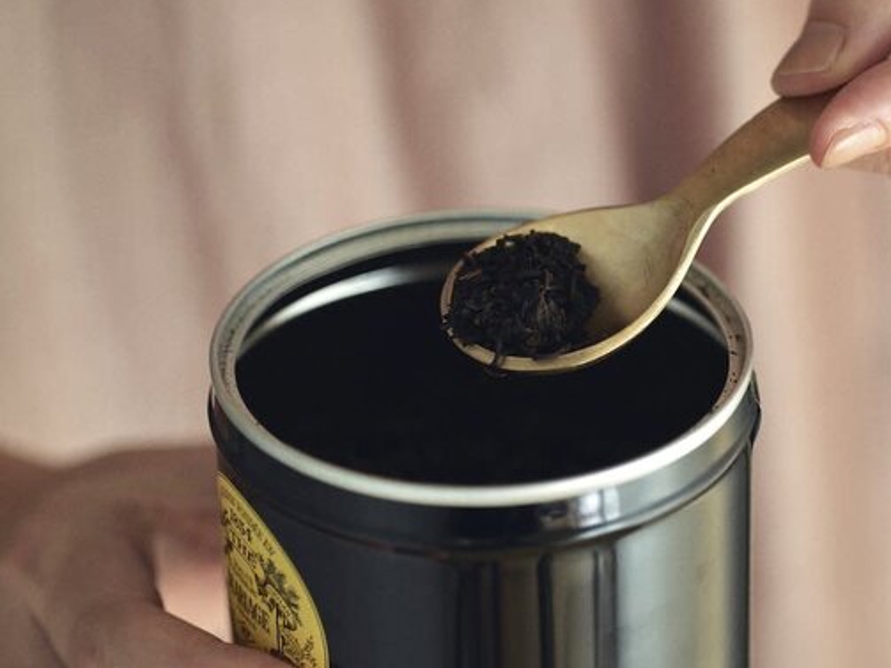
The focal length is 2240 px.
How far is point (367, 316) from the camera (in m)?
0.341
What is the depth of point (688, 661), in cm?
30.1
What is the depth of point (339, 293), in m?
0.339
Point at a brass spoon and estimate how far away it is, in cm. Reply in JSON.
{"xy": [656, 234], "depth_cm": 34.3}
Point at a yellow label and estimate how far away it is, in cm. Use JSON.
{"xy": [268, 590], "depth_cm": 30.1}
